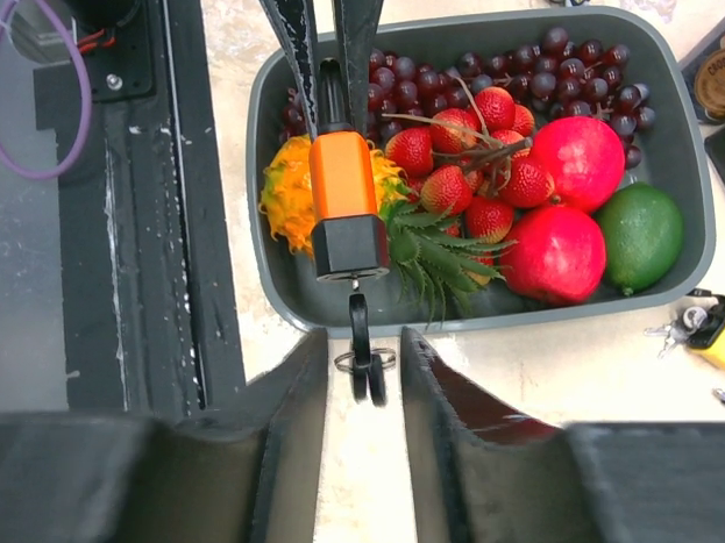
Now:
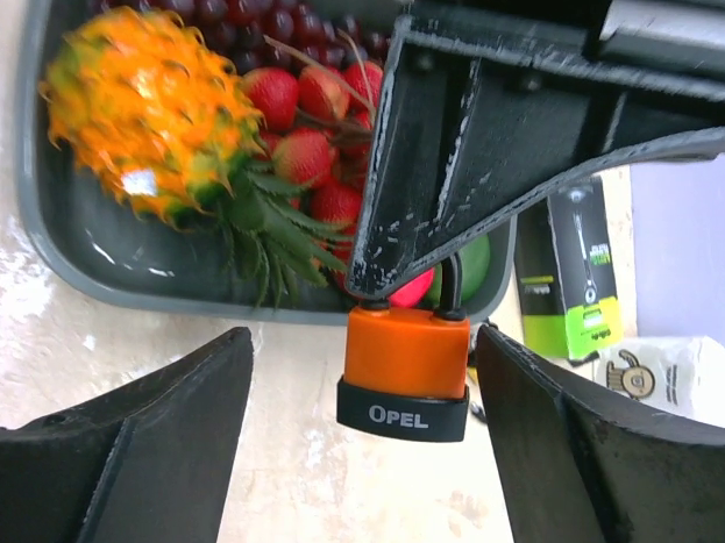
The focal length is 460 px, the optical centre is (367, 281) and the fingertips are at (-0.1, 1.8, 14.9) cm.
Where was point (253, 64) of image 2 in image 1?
[394, 131]
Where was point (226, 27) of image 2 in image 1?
[369, 112]
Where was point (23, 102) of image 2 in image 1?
[254, 220]
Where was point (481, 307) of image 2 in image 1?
[679, 281]
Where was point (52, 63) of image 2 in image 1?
[263, 190]
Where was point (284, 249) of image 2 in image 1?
[441, 269]
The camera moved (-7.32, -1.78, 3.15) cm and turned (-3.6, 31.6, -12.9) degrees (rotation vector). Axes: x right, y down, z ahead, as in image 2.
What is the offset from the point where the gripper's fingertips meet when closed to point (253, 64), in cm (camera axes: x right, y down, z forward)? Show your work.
In image 1: (394, 131)
Lens distortion: small
Without the rotation = (394, 131) rotated by (3.6, -31.6, 12.9) degrees = (164, 59)
Parallax in x = 164 − 253 = -89 px
Pixels from centre = 164 − 367 = -203 px
Depth = (focal length × move right − pixels from centre × move ahead) ÷ parallax = (460 × (-7.32) − (-203) × 3.15) ÷ (-89) = (-3367.2 − (-639.45)) ÷ (-89) = -2727.75 ÷ (-89) = 30.6 cm
Right of the camera ≈ -7.7 cm
Down from the camera ≈ -14.7 cm
From the fingertips = (right, down, depth) − fingertips = (-7.7, -14.7, 30.6) − (-0.1, 1.8, 14.9) = (-7.6, -16.5, 15.7) cm
Would the fingertips close on that exact spot? no
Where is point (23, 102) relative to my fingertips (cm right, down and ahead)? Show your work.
In image 1: (254, 220)
Lens distortion: small
Without the rotation = (254, 220) rotated by (3.6, -31.6, 12.9) degrees = (-70, 92)
Parallax in x = -70 − 23 = -93 px
Pixels from centre = -70 − 367 = -437 px
Depth = (focal length × move right − pixels from centre × move ahead) ÷ parallax = (460 × (-7.32) − (-437) × 3.15) ÷ (-93) = (-3367.2 − (-1376.55)) ÷ (-93) = -1990.65 ÷ (-93) = 21.4 cm
Right of the camera ≈ -16.3 cm
Down from the camera ≈ -8.5 cm
From the fingertips = (right, down, depth) − fingertips = (-16.3, -8.5, 21.4) − (-0.1, 1.8, 14.9) = (-16.2, -10.3, 6.5) cm
Would the fingertips close on that exact spot? no
